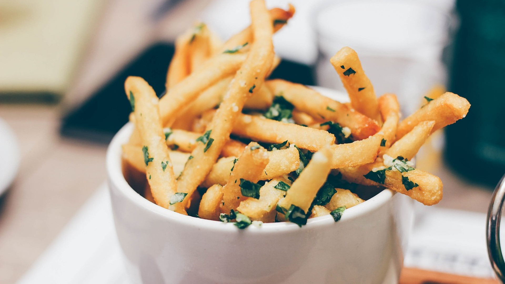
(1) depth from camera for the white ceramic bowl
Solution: 214mm
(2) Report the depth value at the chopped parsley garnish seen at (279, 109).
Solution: 258mm
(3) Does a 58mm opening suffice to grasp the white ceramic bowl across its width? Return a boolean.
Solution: False
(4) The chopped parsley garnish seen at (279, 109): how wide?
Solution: 13mm
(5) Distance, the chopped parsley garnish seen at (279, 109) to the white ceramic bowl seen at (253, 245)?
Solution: 66mm
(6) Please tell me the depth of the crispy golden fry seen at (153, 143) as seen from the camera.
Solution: 237mm
